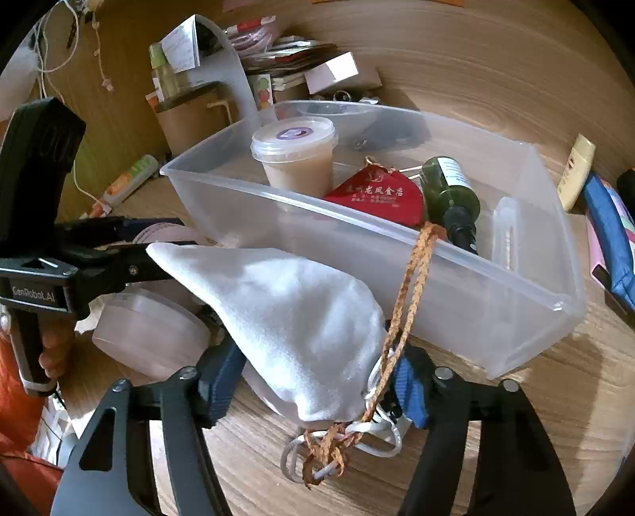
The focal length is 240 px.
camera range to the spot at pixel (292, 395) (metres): 0.07
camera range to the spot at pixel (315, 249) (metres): 0.12
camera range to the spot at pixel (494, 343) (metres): 0.08
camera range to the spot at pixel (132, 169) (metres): 0.29
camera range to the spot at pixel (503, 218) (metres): 0.16
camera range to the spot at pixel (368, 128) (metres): 0.20
